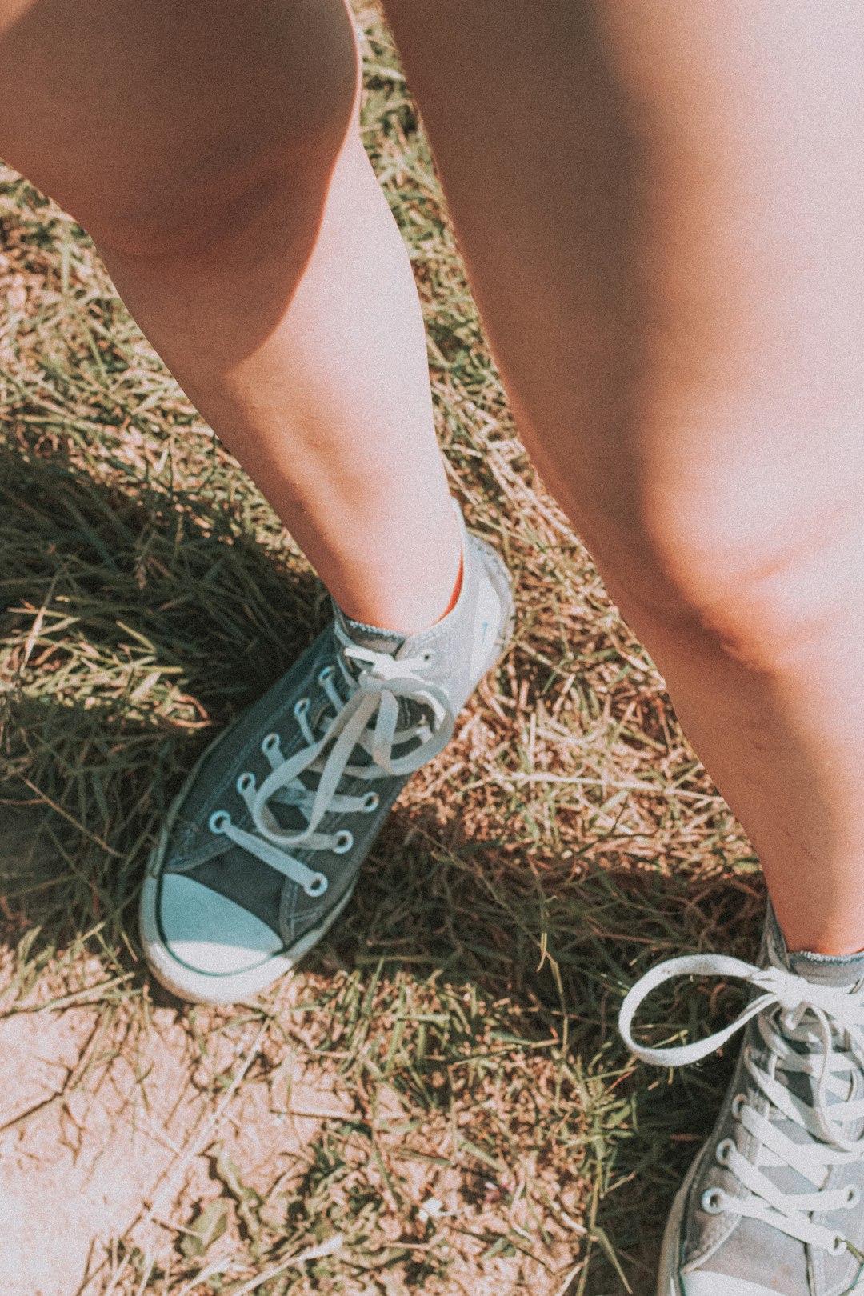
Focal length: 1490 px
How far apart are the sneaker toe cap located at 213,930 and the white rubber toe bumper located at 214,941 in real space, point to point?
0.6 cm

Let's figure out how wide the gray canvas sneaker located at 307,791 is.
8.8 cm

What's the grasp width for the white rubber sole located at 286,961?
9.7 cm

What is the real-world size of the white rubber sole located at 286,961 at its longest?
26.1 cm

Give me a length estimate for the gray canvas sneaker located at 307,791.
26.4 cm

